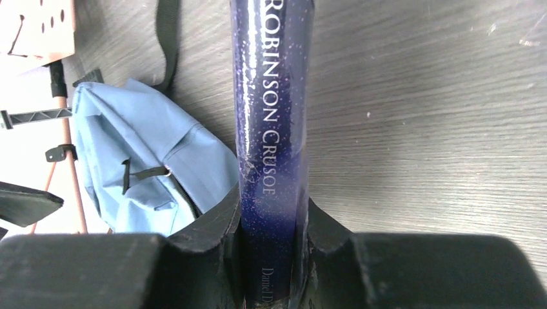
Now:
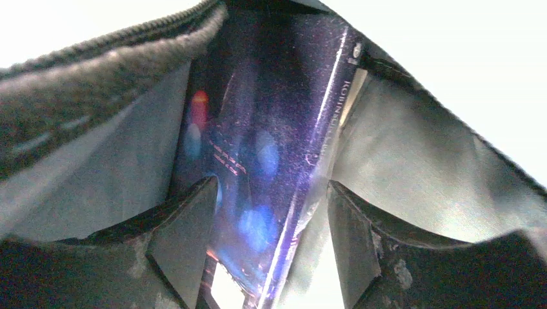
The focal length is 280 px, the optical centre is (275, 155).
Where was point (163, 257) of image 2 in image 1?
on the gripper
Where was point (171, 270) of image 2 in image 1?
on the gripper
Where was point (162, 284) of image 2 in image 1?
on the gripper
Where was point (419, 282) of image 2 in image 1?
on the gripper
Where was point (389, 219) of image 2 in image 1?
on the gripper
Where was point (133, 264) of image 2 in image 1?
on the gripper
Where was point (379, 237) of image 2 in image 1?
on the gripper
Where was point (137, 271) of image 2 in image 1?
on the gripper
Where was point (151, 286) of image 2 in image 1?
on the gripper
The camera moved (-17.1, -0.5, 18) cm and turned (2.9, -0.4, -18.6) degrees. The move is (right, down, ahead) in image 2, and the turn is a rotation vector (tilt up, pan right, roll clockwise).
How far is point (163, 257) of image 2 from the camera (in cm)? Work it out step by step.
Match in image 1: it moves with the camera, so can't triangulate
Depth by eye ~ 8.3 cm
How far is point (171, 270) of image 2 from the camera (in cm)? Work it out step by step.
Match in image 1: it moves with the camera, so can't triangulate
Depth by eye ~ 8.9 cm
